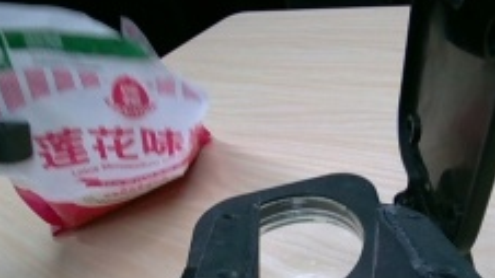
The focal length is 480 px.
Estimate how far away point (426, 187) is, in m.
0.155
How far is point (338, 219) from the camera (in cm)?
18.6
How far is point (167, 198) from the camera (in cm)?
36.7
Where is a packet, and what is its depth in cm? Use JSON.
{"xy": [71, 75], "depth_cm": 25.2}
